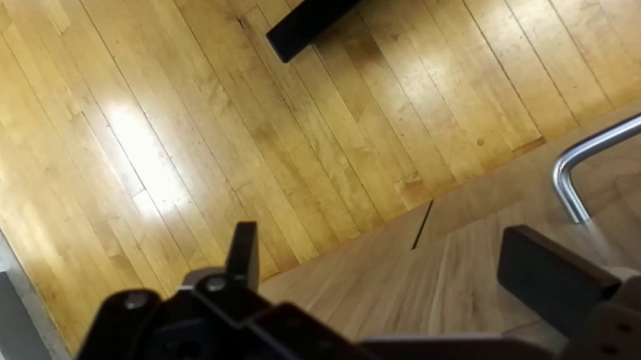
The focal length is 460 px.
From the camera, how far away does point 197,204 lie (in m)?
1.280

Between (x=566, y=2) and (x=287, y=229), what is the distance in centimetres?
79.0

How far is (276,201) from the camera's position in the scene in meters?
1.205

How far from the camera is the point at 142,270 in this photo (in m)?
1.373

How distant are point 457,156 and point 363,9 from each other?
39.6 cm

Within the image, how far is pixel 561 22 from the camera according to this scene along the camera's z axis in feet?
3.094

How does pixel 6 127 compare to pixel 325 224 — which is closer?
pixel 325 224

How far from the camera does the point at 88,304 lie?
4.811 feet

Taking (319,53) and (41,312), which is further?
(41,312)

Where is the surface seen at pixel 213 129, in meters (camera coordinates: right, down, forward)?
(-0.292, -0.137, 1.225)

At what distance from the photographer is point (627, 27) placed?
914mm

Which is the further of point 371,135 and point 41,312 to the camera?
point 41,312

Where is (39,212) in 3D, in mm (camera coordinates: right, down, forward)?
(-935, 108, 1465)

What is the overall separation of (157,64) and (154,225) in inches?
18.40

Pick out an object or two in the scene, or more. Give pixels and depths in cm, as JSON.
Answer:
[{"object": "floor", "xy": [234, 123], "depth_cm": 120.3}]

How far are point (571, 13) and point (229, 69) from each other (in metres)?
0.768

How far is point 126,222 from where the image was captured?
1365 mm

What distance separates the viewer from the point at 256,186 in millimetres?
1216
